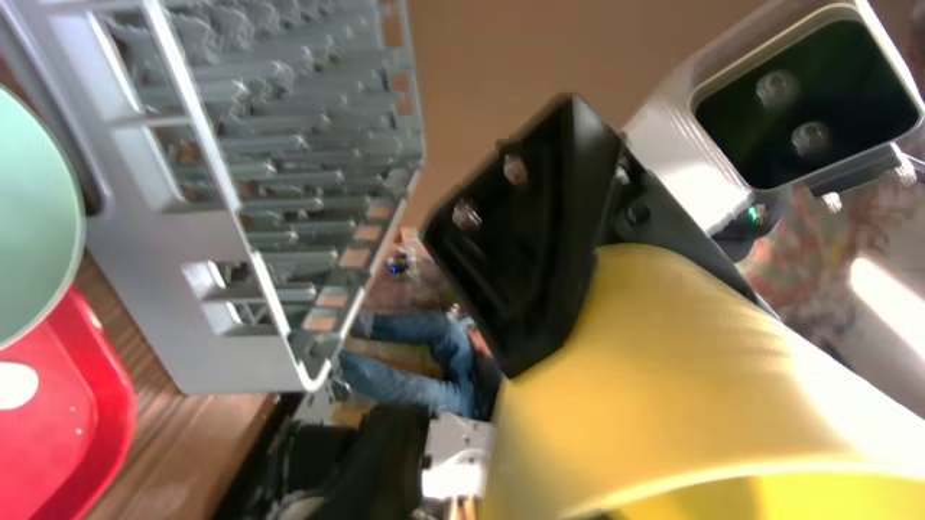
the mint green bowl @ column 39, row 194 L-R distance from jaws (cm): left by 19.7
required vertical gripper shift to the mint green bowl, wrist frame (cm): up by 0.5
the mint green bowl depth estimate (cm): 21.6
